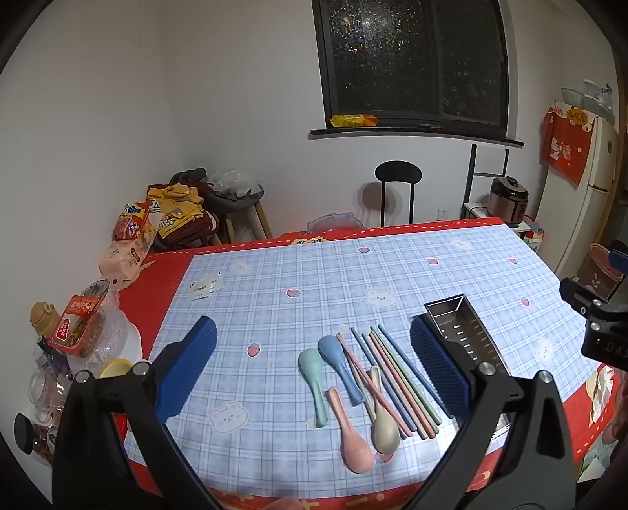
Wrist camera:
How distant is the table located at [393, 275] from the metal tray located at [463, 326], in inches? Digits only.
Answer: 8.1
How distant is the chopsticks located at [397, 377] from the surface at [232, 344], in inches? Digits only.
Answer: 12.1
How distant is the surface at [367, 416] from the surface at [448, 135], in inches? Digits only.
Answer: 59.2
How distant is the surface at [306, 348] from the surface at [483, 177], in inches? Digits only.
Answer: 66.1
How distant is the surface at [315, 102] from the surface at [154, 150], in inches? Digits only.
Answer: 33.6
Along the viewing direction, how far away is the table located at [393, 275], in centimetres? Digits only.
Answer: 54.2
